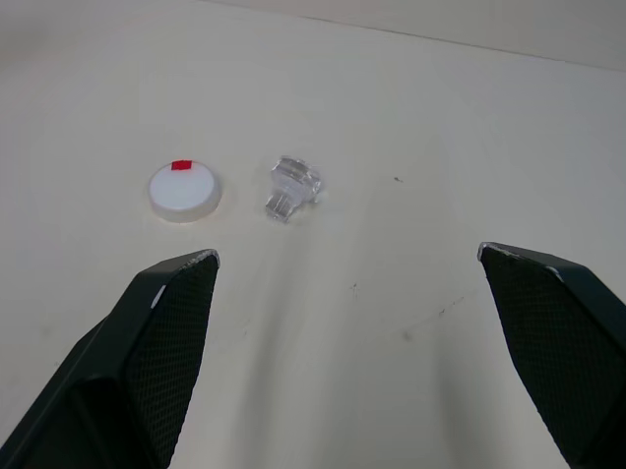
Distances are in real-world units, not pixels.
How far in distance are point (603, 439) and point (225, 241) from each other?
18.2 centimetres

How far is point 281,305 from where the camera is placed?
0.639 feet

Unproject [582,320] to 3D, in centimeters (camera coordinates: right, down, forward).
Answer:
(4.5, 1.4, 6.5)

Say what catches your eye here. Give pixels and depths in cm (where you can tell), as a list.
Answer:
- clear stopper (290, 186)
- cap (183, 190): 22.4 cm

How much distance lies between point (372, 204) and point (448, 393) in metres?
0.115

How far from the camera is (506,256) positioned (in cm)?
8.8

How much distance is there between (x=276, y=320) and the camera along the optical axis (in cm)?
19.0

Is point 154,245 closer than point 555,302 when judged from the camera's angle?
No

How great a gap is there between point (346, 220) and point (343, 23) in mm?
258

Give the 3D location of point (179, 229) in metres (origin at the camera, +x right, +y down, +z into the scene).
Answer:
(-0.075, -0.003, 0.217)

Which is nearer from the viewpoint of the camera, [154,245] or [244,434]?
[244,434]

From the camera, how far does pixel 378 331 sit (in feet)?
0.619

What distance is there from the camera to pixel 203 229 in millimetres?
218

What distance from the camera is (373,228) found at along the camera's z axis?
0.227 m

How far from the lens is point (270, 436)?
158 mm

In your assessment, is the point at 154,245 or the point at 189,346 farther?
the point at 154,245

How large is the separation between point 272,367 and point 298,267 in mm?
54

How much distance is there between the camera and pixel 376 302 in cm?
19.9
